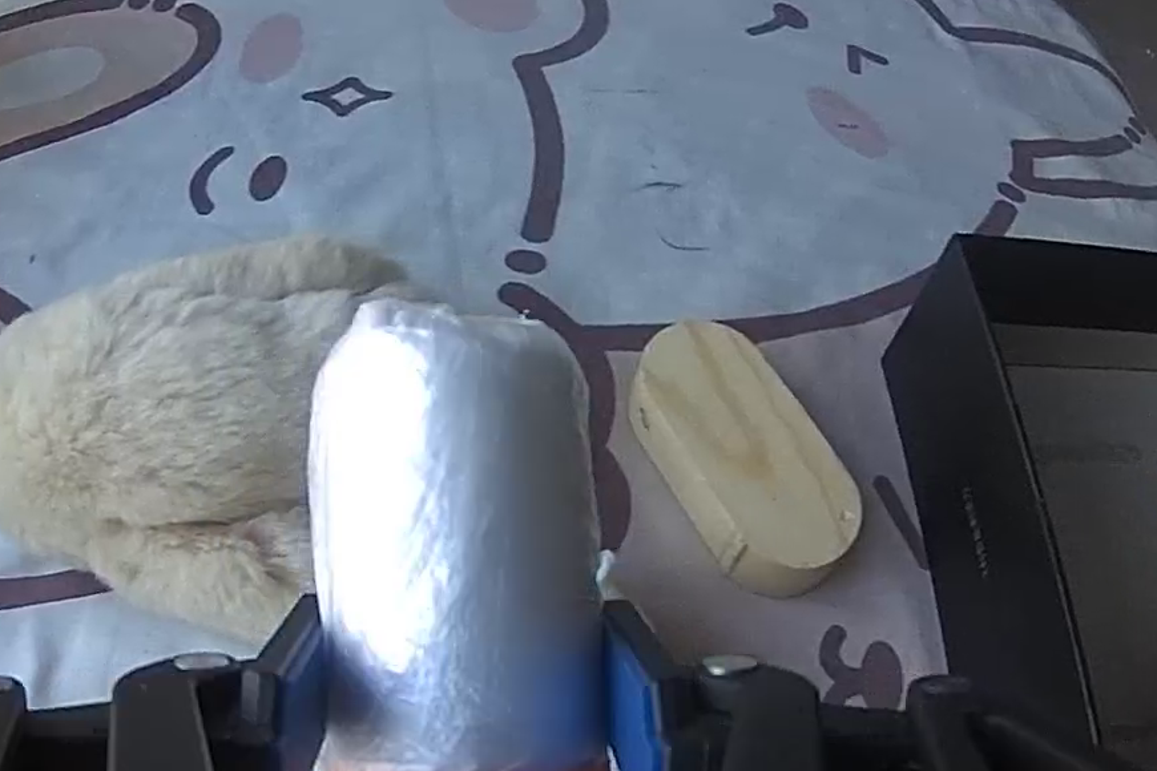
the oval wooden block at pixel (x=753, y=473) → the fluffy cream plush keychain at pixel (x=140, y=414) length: 7 inches
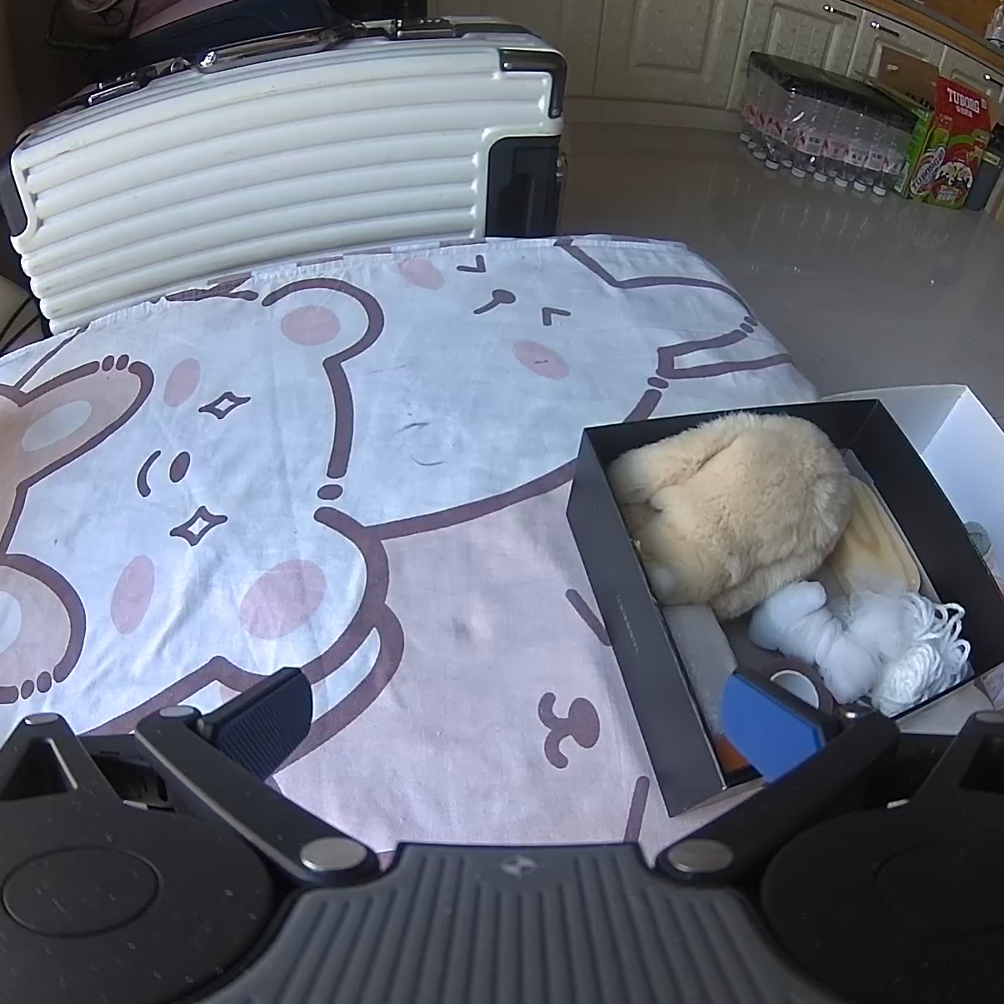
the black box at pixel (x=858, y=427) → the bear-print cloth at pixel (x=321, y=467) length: 13 inches
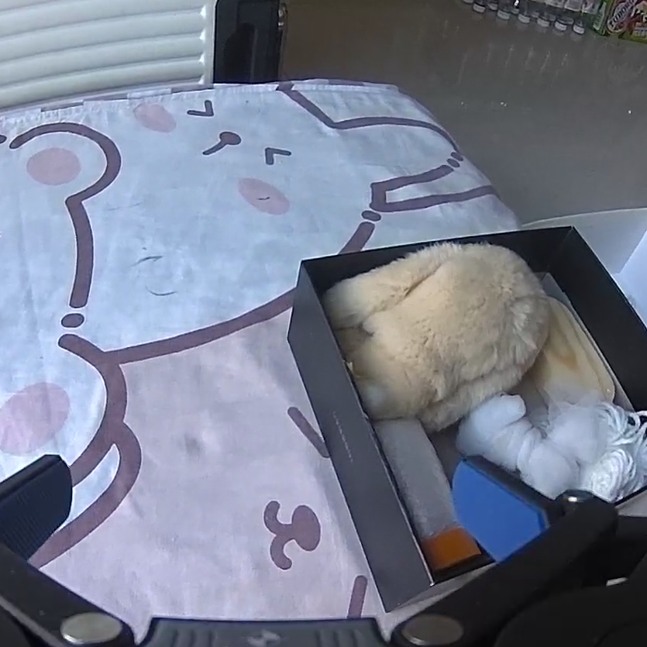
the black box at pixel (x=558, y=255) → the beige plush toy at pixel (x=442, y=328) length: 6 inches
